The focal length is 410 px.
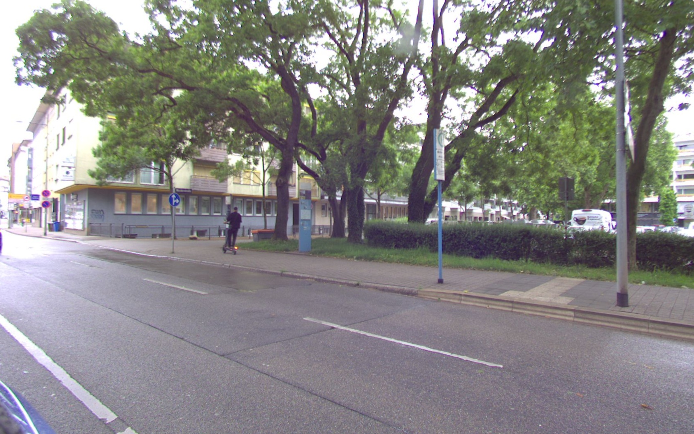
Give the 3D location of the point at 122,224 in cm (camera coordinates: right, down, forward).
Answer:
(-1851, 60, 3398)

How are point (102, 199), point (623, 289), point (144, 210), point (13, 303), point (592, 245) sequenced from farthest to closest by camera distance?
point (144, 210) → point (102, 199) → point (592, 245) → point (623, 289) → point (13, 303)

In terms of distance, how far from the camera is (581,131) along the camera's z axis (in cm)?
2288

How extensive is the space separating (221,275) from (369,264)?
14.8ft

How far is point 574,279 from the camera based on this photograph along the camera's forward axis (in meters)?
9.42

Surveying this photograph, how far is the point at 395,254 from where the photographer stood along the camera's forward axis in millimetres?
14182

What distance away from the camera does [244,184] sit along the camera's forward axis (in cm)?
4230

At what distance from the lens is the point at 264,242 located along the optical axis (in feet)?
66.0

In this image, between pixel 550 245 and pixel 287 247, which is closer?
pixel 550 245

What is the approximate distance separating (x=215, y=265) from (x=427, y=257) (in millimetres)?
7158

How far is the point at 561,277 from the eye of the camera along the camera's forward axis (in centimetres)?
978

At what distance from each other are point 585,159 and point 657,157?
31.2 m

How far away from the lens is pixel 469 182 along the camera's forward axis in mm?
22285

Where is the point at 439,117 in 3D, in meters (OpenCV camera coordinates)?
(4.51, -4.70, 19.77)

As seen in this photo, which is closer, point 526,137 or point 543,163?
point 543,163

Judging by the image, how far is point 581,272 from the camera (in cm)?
1060

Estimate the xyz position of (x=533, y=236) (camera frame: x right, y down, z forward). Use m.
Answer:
(6.22, 0.62, 13.70)

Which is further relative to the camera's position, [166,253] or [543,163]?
[543,163]

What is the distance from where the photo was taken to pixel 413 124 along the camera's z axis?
22.9 m

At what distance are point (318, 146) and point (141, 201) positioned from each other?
19.3 metres

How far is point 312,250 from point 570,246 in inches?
382

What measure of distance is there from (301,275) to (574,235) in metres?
8.53

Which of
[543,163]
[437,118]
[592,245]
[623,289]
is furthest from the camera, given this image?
[543,163]
